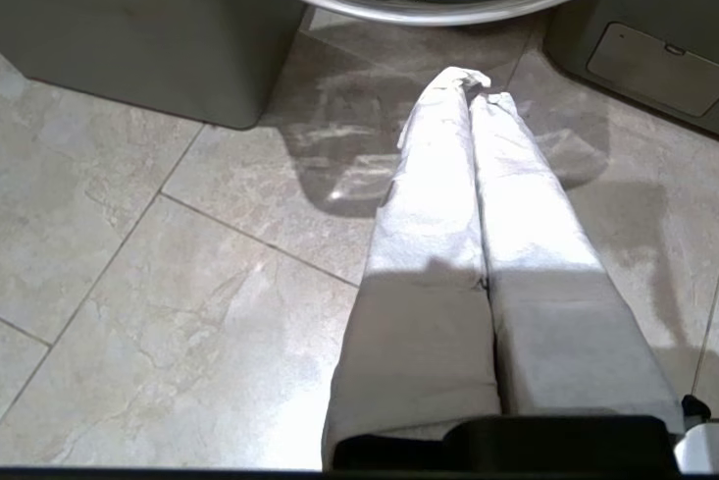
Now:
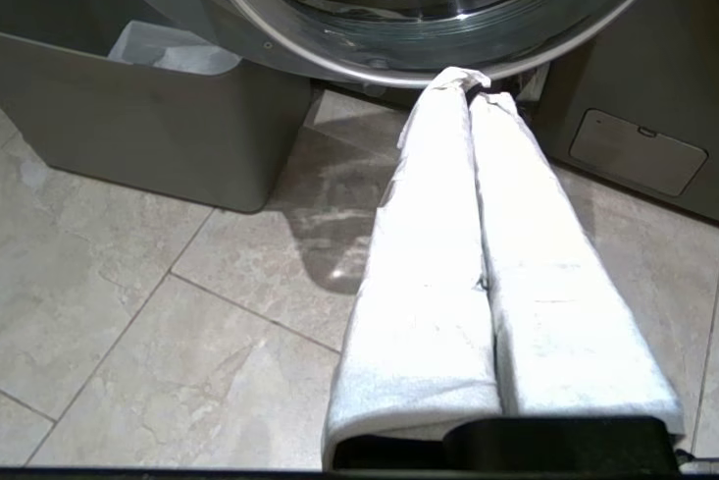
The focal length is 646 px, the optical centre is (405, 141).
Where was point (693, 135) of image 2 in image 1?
out of view
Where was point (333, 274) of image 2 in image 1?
[332, 195]
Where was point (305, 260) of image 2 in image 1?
[302, 180]
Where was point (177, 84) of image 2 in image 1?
out of view
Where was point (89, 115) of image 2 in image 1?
[58, 28]
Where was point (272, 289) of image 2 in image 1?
[268, 210]
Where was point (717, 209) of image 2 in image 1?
out of view
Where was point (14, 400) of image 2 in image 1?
[6, 323]
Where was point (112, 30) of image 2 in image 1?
out of view
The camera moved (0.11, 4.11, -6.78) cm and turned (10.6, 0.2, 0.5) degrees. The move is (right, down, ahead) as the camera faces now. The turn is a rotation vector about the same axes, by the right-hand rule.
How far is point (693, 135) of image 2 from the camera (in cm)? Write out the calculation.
In image 1: out of view, so can't triangulate
Depth by eye ≈ 80.9 cm
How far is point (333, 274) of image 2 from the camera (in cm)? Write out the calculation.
In image 1: (332, 195)
Lens distortion: small
With the camera's turn undone = (332, 195) rotated by (-10.6, -0.2, -0.5) degrees = (328, 319)
Parallax in y = 319 - 274 = 45 px
Pixels from centre = 319 - 141 = 178 px
Depth = (focal length * move down - pixels from centre * move ahead) / parallax = (646 * 4.11 - 178 * (-6.78)) / 45 = (2655.06 - (-1206.84)) / 45 = 3861.9 / 45 = 85.8 cm
